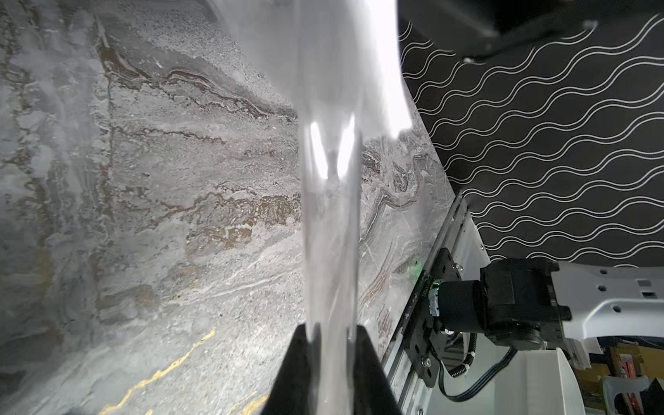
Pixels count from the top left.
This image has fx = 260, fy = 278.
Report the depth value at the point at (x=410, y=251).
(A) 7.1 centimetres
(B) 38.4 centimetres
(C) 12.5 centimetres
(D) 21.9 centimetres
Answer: (B) 38.4 centimetres
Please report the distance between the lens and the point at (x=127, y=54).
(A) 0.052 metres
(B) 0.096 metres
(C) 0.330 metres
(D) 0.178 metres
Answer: (D) 0.178 metres
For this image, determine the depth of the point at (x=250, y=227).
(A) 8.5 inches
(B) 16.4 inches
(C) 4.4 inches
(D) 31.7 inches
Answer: (A) 8.5 inches
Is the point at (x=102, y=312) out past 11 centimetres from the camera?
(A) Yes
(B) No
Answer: (A) Yes
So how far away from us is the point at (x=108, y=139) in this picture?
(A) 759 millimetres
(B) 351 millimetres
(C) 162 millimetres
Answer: (C) 162 millimetres
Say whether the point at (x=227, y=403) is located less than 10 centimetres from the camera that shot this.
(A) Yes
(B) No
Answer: (B) No
